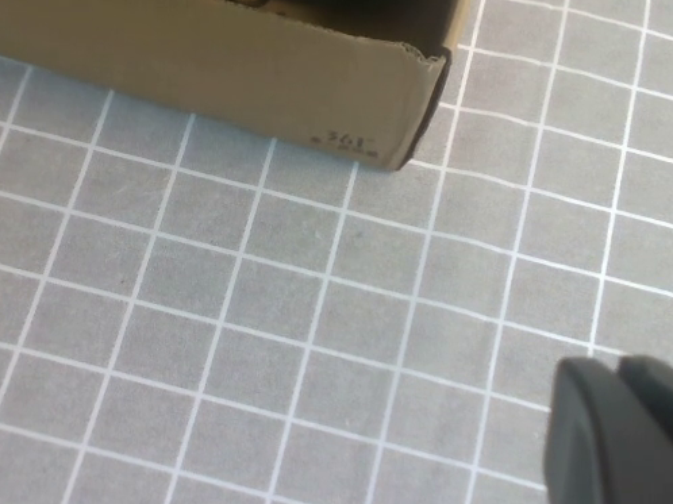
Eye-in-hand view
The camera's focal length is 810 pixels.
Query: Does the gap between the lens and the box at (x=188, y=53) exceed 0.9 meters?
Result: No.
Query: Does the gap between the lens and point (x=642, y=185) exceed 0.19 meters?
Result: Yes.
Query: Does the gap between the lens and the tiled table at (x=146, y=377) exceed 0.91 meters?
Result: No.
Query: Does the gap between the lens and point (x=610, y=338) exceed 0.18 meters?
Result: Yes.
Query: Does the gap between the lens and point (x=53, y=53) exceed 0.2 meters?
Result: Yes.
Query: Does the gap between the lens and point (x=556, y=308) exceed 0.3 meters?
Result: Yes.
